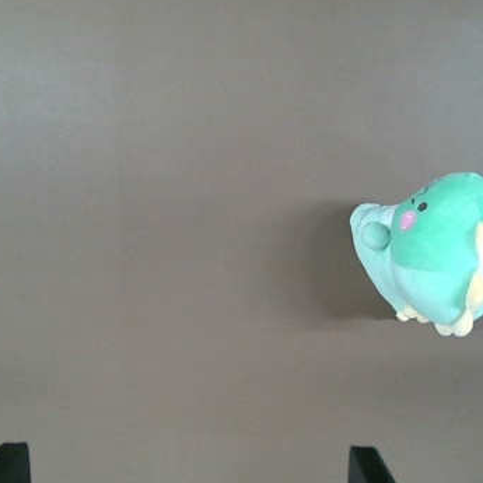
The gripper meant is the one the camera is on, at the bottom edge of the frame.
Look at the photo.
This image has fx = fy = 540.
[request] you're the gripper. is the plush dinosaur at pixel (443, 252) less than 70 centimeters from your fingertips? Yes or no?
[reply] Yes
